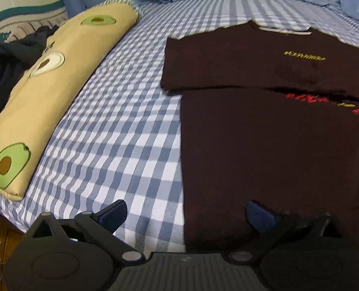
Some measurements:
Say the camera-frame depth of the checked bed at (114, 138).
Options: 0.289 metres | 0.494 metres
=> 0.289 metres
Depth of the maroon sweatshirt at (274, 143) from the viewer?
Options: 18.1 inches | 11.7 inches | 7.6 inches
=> 7.6 inches
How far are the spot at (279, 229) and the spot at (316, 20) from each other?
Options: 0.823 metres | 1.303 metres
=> 0.823 metres
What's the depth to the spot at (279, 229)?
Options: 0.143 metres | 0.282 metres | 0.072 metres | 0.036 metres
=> 0.072 metres
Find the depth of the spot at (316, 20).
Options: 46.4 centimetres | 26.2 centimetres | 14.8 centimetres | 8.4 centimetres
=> 46.4 centimetres
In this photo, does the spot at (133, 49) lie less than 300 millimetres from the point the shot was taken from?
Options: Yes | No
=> No
